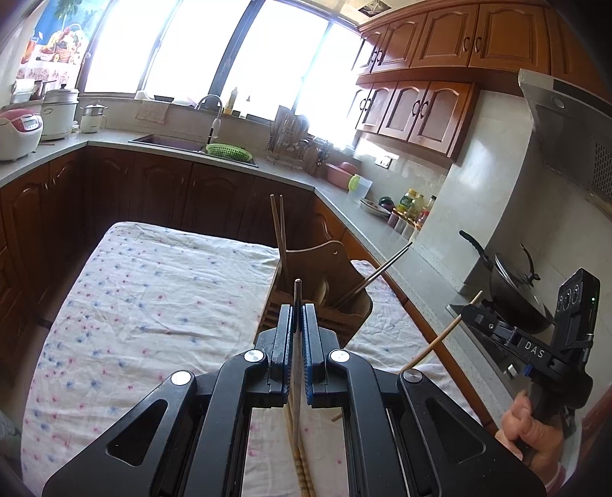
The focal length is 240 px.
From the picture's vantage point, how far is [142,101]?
121.0 centimetres

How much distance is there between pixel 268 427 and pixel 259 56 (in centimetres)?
216.0

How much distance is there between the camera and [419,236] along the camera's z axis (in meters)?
0.996

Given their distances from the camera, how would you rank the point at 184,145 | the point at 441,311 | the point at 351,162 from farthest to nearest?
the point at 351,162 > the point at 184,145 > the point at 441,311

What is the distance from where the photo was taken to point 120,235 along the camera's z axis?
0.440 meters

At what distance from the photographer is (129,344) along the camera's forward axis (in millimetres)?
257

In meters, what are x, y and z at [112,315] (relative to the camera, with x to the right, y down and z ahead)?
(-0.284, 0.100, 0.279)

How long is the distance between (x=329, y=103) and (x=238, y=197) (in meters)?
1.234

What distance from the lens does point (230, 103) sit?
143.1cm

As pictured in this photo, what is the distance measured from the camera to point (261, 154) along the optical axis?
169.2 cm

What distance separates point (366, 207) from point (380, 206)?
0.516 feet

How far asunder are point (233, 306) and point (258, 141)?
154.7 centimetres

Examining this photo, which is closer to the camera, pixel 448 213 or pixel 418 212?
pixel 448 213

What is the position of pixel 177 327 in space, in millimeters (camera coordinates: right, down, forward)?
(-182, 119, 324)

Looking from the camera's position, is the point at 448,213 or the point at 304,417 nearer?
the point at 304,417

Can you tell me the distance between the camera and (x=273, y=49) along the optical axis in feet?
4.581

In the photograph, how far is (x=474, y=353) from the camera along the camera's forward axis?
0.433m

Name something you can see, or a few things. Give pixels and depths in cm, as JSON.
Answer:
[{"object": "tabletop", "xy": [145, 306], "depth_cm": 32.7}]
